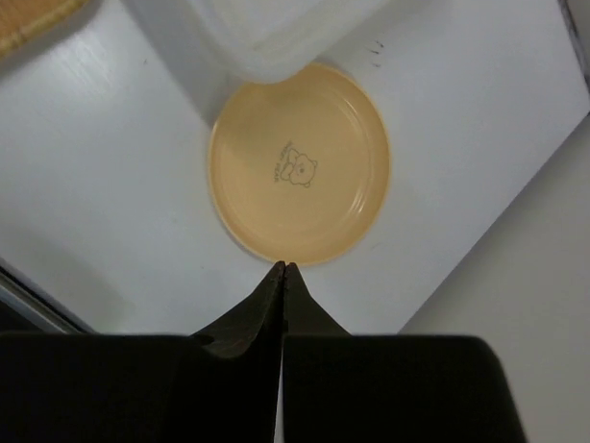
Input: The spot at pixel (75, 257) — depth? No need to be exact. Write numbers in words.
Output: thirty-three centimetres
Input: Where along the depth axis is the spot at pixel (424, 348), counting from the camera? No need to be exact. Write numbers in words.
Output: three centimetres
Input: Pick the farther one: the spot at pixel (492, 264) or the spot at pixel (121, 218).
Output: the spot at pixel (492, 264)
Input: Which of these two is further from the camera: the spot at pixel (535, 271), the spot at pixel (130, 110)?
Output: the spot at pixel (535, 271)
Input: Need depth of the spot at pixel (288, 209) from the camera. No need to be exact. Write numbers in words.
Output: forty centimetres
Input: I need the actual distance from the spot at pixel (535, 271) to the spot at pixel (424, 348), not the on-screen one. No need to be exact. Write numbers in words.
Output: fifty-two centimetres
